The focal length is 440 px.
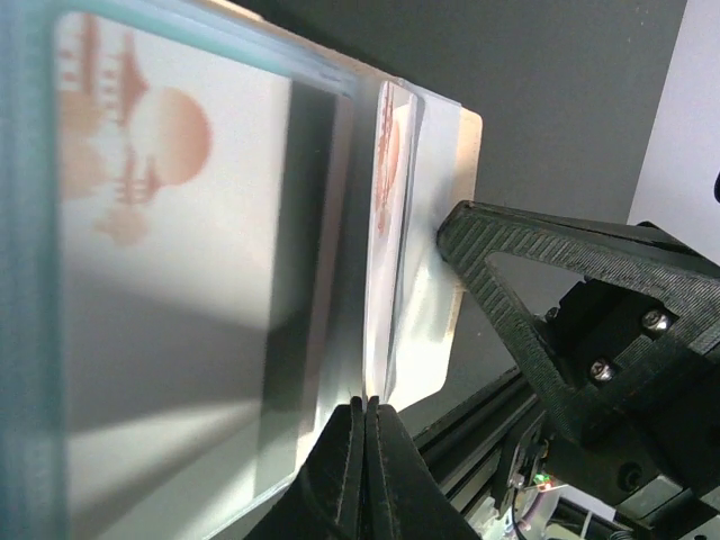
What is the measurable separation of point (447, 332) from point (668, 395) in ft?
0.234

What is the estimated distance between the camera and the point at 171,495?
82 mm

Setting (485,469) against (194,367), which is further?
(485,469)

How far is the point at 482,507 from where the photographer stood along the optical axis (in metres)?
0.298

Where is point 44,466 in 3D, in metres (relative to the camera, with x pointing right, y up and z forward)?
(-0.045, -0.027, 0.061)

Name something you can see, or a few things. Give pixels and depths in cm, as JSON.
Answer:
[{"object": "pale card", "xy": [170, 249], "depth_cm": 6.8}, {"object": "sleeve leaf", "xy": [385, 225], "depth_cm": 11.0}]

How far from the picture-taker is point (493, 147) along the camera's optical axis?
0.577 feet

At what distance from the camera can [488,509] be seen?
30.8 centimetres

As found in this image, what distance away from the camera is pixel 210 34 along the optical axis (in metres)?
0.065

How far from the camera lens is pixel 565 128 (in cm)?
24.7

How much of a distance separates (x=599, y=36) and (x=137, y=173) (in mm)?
286

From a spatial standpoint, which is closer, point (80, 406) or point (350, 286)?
point (80, 406)

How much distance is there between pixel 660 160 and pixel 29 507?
0.670 metres

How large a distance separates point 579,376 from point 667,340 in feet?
0.086

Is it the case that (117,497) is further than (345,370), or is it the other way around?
(345,370)

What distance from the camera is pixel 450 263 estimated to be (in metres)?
0.139

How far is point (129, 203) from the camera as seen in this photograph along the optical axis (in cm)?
6.1

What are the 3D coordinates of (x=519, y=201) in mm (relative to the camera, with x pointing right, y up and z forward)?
(77, 35, 216)
